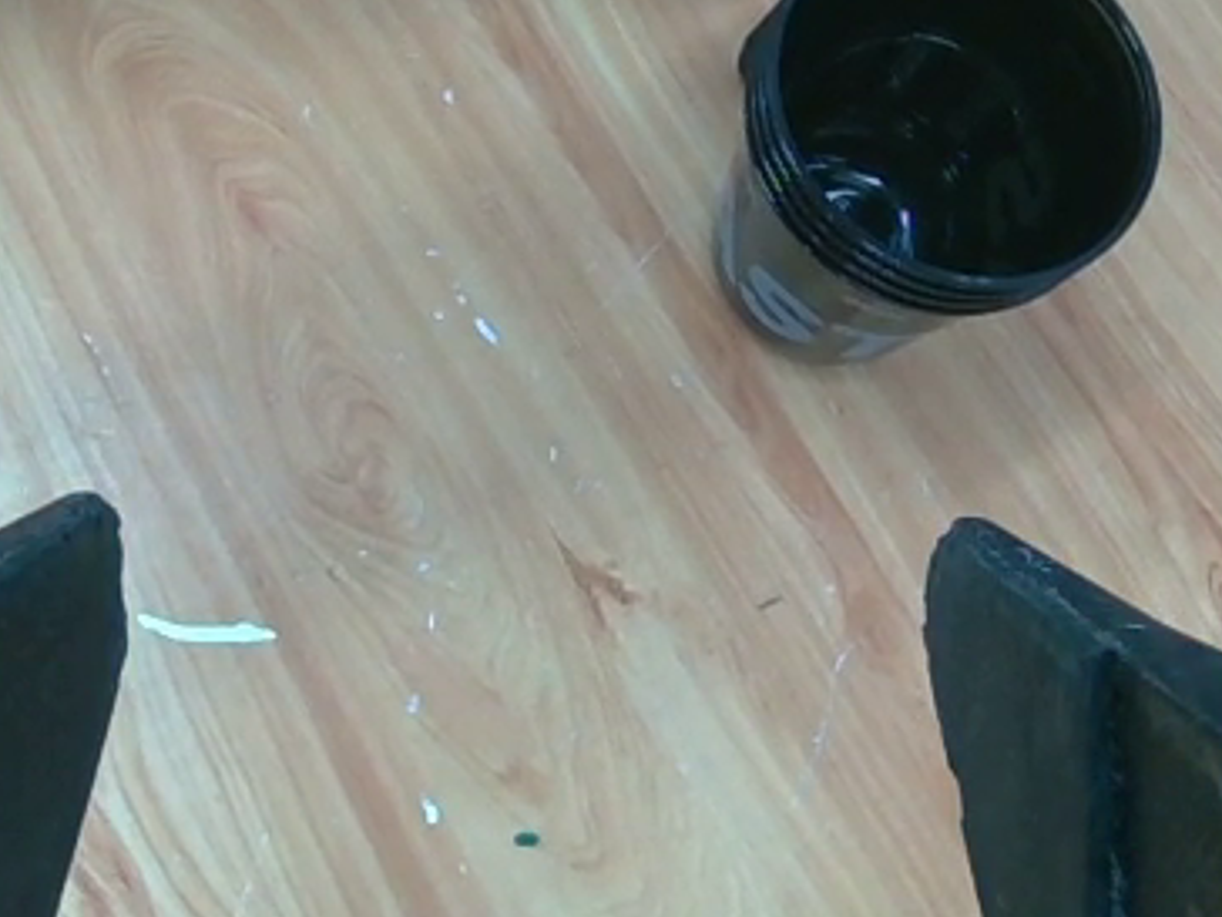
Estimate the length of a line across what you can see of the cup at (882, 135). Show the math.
Actual size ≈ 9.5 cm
Opposite edges: (729, 189), (1138, 46)
Apparent size = sqrt((1138 - 729)^2 + (189 - 46)^2) = 433 px
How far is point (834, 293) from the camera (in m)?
0.321
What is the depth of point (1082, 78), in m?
0.329
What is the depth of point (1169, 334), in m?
0.425
